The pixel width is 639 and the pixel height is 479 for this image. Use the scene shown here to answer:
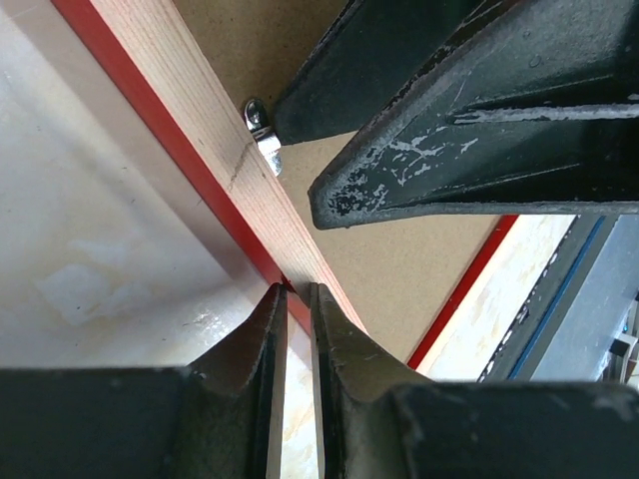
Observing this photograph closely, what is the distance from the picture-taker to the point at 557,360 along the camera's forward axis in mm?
535

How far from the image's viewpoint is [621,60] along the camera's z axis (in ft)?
0.290

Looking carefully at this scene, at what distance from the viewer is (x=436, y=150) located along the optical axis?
91 mm

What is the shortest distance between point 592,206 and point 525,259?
0.962 ft

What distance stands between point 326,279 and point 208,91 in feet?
0.253

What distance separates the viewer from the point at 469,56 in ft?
0.260

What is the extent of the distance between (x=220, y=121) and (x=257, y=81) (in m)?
0.023

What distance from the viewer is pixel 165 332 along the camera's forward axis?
0.448 ft

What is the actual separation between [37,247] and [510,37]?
0.114m

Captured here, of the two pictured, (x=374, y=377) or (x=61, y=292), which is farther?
(x=61, y=292)

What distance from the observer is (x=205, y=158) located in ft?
0.365

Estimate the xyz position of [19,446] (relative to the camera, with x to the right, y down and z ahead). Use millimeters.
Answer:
(-21, 15, 29)

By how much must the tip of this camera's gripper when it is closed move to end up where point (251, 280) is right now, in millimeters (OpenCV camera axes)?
(-18, -4, 7)

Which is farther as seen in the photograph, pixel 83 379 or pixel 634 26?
pixel 634 26

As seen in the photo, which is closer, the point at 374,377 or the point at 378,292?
the point at 374,377

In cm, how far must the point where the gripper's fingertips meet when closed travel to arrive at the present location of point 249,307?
2.3

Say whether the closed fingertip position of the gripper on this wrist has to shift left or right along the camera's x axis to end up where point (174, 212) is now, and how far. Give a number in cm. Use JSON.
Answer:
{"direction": "left", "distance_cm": 3.6}

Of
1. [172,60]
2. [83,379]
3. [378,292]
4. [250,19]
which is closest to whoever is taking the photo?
[83,379]

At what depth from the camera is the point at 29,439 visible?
0.029 meters

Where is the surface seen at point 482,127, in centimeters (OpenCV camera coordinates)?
(3.3, -2.3, 9.0)

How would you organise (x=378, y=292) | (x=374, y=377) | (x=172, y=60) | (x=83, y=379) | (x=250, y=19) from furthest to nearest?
(x=378, y=292) → (x=250, y=19) → (x=172, y=60) → (x=374, y=377) → (x=83, y=379)

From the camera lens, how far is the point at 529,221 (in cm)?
34.5

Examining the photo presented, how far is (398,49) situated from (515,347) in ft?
1.220

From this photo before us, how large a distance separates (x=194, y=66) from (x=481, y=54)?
6.4 centimetres

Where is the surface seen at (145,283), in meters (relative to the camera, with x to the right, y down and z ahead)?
(-0.052, 0.013, 0.127)

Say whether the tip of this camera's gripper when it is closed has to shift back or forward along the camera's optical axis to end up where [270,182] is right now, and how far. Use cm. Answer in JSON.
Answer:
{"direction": "back", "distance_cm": 2.3}

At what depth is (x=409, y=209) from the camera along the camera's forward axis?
0.100 m
